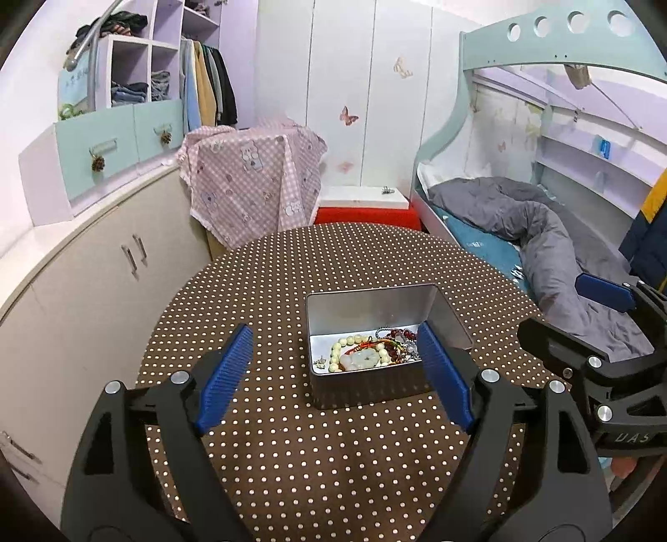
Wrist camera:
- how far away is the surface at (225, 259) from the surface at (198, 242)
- ~82.8 centimeters
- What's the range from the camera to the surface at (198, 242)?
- ~108.9 centimeters
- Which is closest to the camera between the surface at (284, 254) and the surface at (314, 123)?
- the surface at (284, 254)
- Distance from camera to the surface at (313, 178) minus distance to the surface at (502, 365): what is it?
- ~115.2 centimeters
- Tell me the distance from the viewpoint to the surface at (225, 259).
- ~40.3 centimeters
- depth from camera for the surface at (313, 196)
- ~141.5 centimeters
